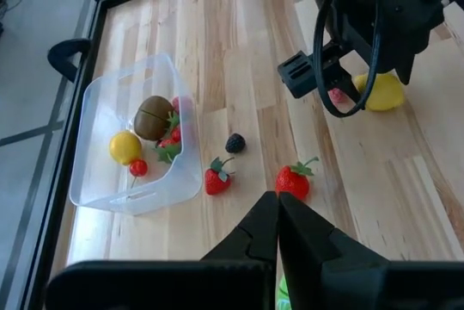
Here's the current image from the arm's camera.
**If a cursor that belongs on the dark berry sat on the kiwi instead, which way would it be off, left or right?
(A) left
(B) right**
(A)

**Which half of the photo should I crop off to remove the kiwi, right or left?
(A) left
(B) right**
(A)

